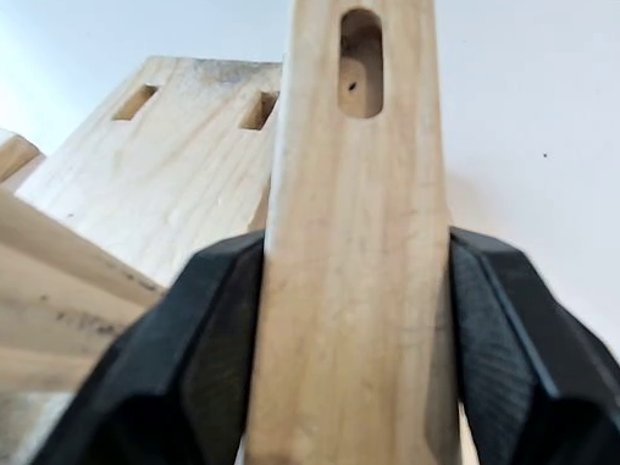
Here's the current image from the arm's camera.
**Would you say the surface at (17, 137) sits under 540 mm away from the camera?**
Yep.

**I want to know how far the surface at (436, 171) is from the camera. [mm] A rough figure will do.**
87 mm.

**Estimate the camera's range to the surface at (255, 349). [mm] A rough figure will do.**
79 mm.

